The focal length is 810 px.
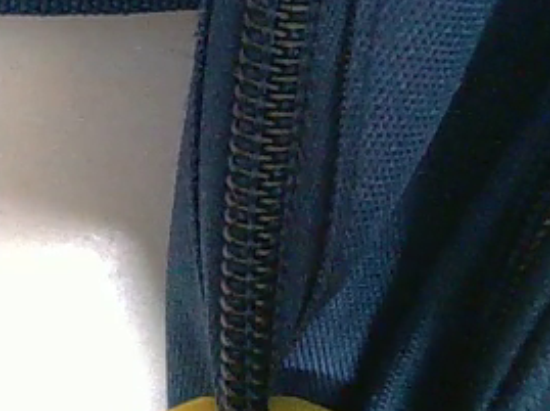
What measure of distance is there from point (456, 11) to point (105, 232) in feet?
0.189

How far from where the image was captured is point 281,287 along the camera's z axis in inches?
3.25

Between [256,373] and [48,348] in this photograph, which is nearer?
[256,373]

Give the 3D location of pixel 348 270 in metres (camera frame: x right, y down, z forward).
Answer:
(0.009, 0.008, 0.102)

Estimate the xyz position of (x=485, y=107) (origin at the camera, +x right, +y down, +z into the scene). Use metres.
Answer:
(0.026, -0.012, 0.101)

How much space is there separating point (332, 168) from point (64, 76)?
40 millimetres

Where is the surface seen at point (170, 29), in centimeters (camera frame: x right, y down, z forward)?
(-1.4, -2.4, 10.7)

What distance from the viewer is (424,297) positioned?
108mm

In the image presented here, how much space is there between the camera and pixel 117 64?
0.107m

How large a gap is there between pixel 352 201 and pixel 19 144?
0.150ft

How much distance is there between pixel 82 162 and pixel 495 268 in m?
0.057

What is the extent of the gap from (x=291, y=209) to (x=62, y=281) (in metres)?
0.049

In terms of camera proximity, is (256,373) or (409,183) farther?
(409,183)

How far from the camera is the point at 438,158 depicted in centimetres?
10.2

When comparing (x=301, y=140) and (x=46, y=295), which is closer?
(x=301, y=140)

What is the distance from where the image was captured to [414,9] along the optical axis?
3.48 inches

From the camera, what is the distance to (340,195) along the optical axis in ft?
0.306

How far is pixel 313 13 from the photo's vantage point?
0.073 meters

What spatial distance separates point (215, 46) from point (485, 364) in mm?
57

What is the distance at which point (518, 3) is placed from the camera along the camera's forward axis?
98 mm

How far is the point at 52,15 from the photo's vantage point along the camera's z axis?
98 mm
